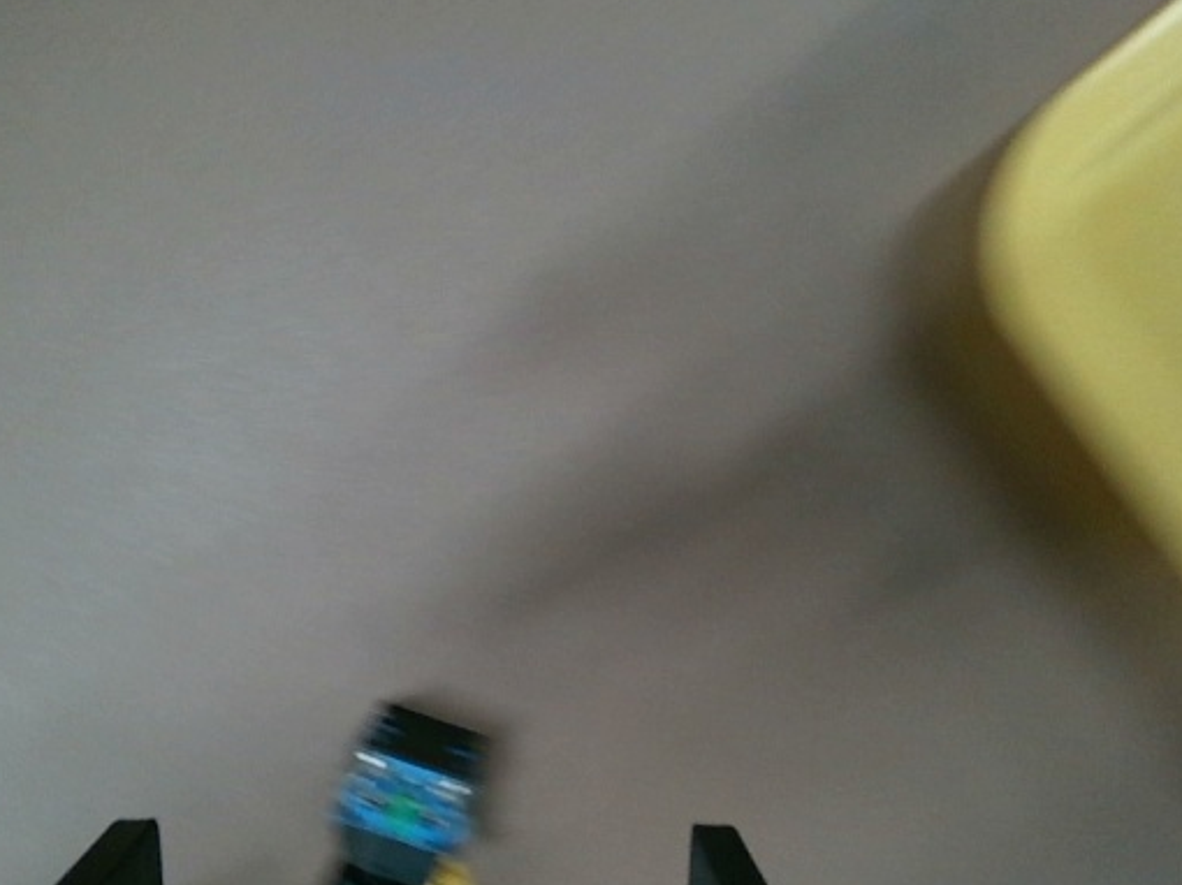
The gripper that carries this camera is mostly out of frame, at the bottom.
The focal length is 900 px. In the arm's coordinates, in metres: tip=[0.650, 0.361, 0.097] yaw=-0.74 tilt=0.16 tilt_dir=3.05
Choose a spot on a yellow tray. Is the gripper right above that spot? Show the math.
Yellow tray: pixel (1104, 242)
Spot straight below the gripper: (500, 651)
Gap right in the image: about 0.152 m
Gap up in the image: about 0.113 m
Image right, in the arm's axes = (cos(yaw), sin(yaw)) = (cos(-0.74), sin(-0.74)) = (0.738, -0.674)
Image up, in the arm's axes = (-sin(yaw), cos(yaw)) = (0.674, 0.738)
Move = gap right * image right + gap up * image up = 0.152 * (0.738, -0.674) + 0.113 * (0.674, 0.738) = (0.188, -0.019) m
Target = tip + move = (0.650, 0.361) + (0.188, -0.019) = (0.838, 0.342) m
Length of the move = sqrt(0.188^2 + (-0.019)^2) = 0.189 m
Lined up (within 0.02 m)? 0.189 >= 0.02, so no
